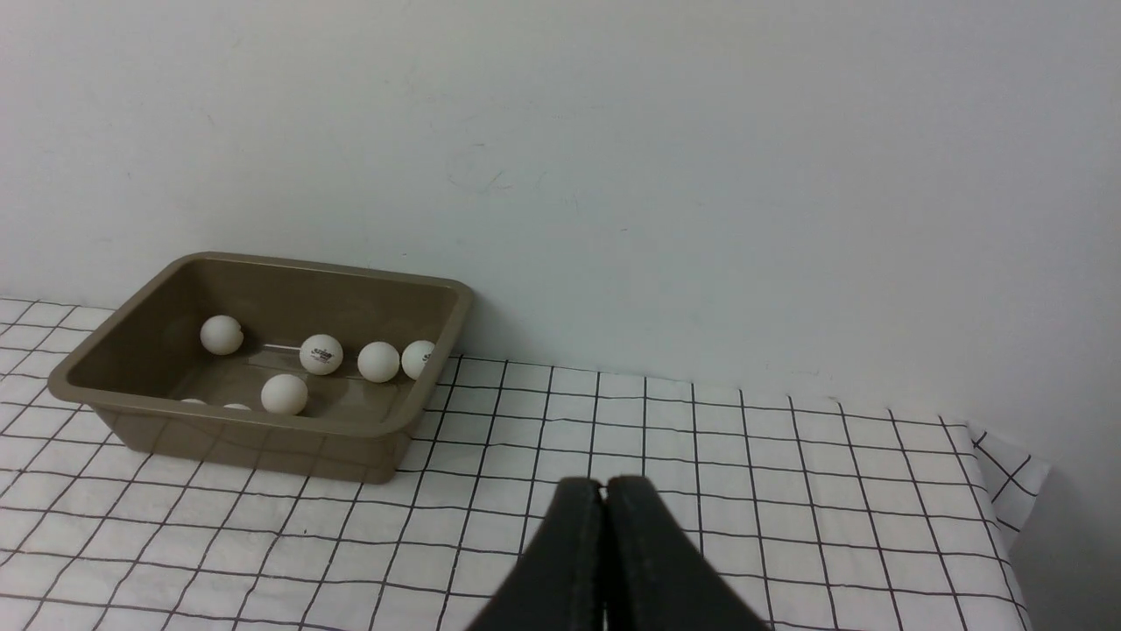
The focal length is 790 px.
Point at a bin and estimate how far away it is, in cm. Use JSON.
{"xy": [333, 299], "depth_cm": 79.4}
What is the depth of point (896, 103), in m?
0.610
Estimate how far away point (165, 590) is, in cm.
58.5
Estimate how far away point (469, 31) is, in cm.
63.1
